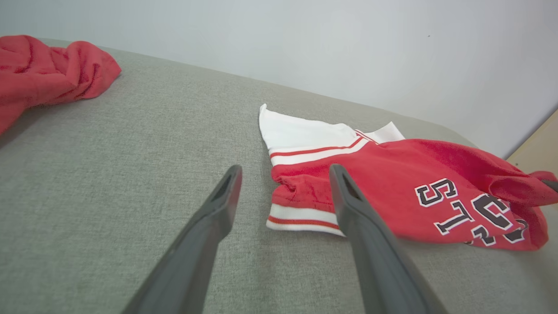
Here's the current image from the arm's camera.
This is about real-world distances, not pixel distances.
straight-line distance the spot at pixel [391, 263] to the spot at pixel [43, 249]: 18 cm
straight-line distance the spot at pixel [363, 70] to the garment near [399, 183]: 55 cm
straight-line distance the spot at pixel [234, 57] to the spot at pixel [500, 260]: 65 cm
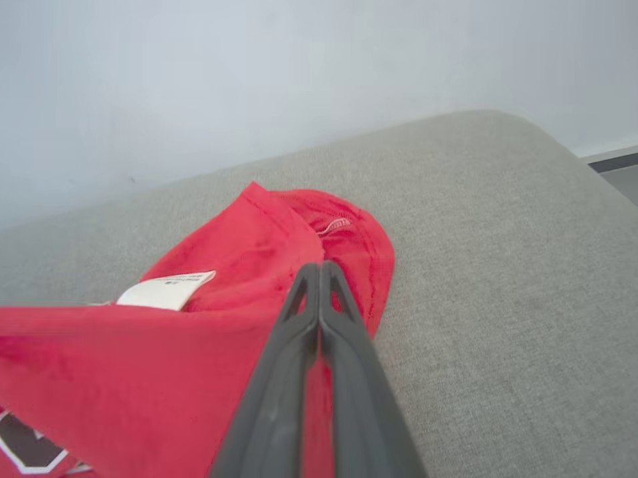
straight-line distance the spot at pixel [541, 322] to the spot at pixel [458, 46]: 42 cm
straight-line distance the spot at pixel [449, 295] to the spot at pixel [446, 159]: 15 cm
straight-line distance the spot at pixel [35, 177] to the spot at pixel [612, 304]: 71 cm
